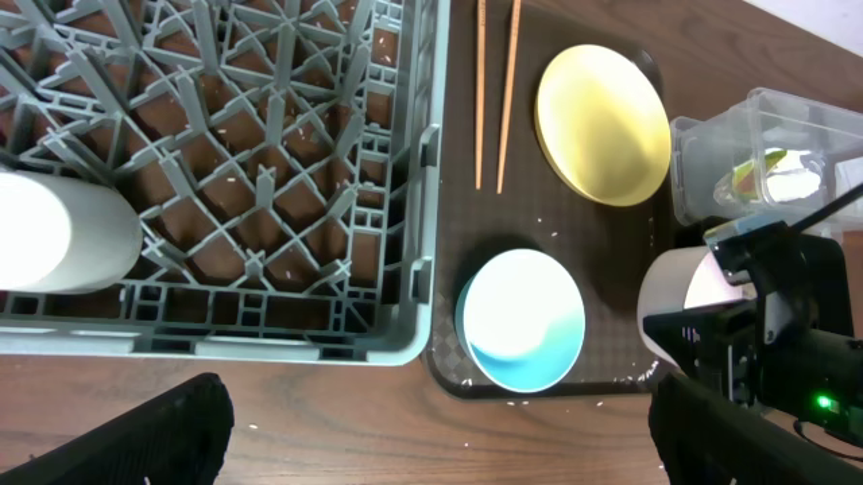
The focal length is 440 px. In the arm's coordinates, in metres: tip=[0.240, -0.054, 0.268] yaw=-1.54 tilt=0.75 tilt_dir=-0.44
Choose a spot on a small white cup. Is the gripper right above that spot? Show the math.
Small white cup: pixel (70, 224)
Going straight down, the gripper lands at: (315, 353)
Gap right in the picture ~ -0.127 m
Gap up in the picture ~ 0.066 m
Picture right, in the arm's axes = (cos(yaw), sin(yaw)) = (cos(-1.54), sin(-1.54)) = (0.031, -1.000)
Picture up, in the arm's axes = (-sin(yaw), cos(yaw)) = (1.000, 0.031)
Move = gap right * picture right + gap up * picture up = -0.127 * (0.031, -1.000) + 0.066 * (1.000, 0.031) = (0.062, 0.129) m
Goal = tip + move = (0.240, -0.054) + (0.062, 0.129) = (0.302, 0.075) m
Distance to move = sqrt(0.062**2 + 0.129**2) = 0.143 m
Lined up (within 0.02 m)? 0.143 >= 0.02, so no
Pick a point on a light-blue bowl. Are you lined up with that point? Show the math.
Light-blue bowl: pixel (519, 307)
Going straight down, the gripper lands at: (315, 353)
Gap right in the picture ~ 0.196 m
Gap up in the picture ~ 0.035 m
Picture right, in the arm's axes = (cos(yaw), sin(yaw)) = (cos(-1.54), sin(-1.54)) = (0.031, -1.000)
Picture up, in the arm's axes = (-sin(yaw), cos(yaw)) = (1.000, 0.031)
Move = gap right * picture right + gap up * picture up = 0.196 * (0.031, -1.000) + 0.035 * (1.000, 0.031) = (0.041, -0.195) m
Goal = tip + move = (0.240, -0.054) + (0.041, -0.195) = (0.281, -0.249) m
Distance to move = sqrt(0.041**2 + (-0.195)**2) = 0.199 m
Lined up (within 0.02 m)? 0.199 >= 0.02, so no
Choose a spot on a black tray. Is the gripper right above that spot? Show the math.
Black tray: pixel (603, 240)
Going straight down, the gripper lands at: (315, 353)
Gap right in the picture ~ 0.309 m
Gap up in the picture ~ 0.110 m
Picture right, in the arm's axes = (cos(yaw), sin(yaw)) = (cos(-1.54), sin(-1.54)) = (0.031, -1.000)
Picture up, in the arm's axes = (-sin(yaw), cos(yaw)) = (1.000, 0.031)
Move = gap right * picture right + gap up * picture up = 0.309 * (0.031, -1.000) + 0.110 * (1.000, 0.031) = (0.120, -0.306) m
Goal = tip + move = (0.240, -0.054) + (0.120, -0.306) = (0.360, -0.360) m
Distance to move = sqrt(0.120**2 + (-0.306)**2) = 0.329 m
Lined up (within 0.02 m)? 0.329 >= 0.02, so no
